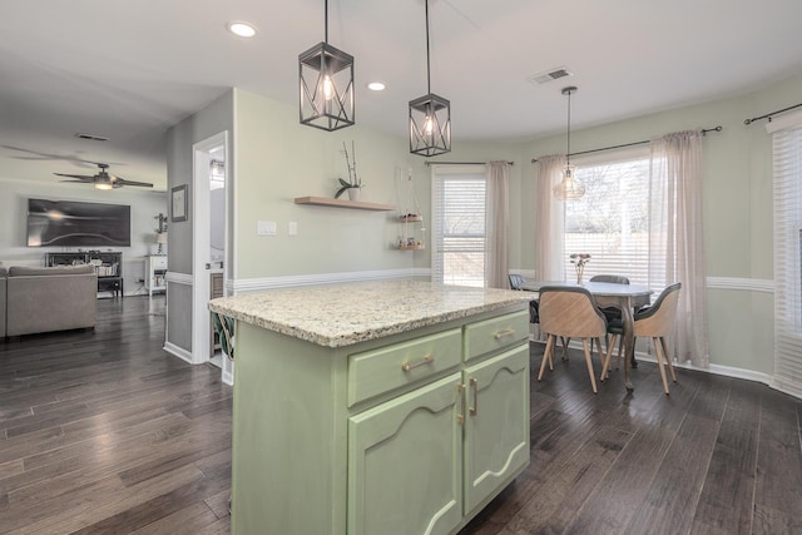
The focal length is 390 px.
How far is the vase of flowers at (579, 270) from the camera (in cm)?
401.6
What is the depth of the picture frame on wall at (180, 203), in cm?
393.8
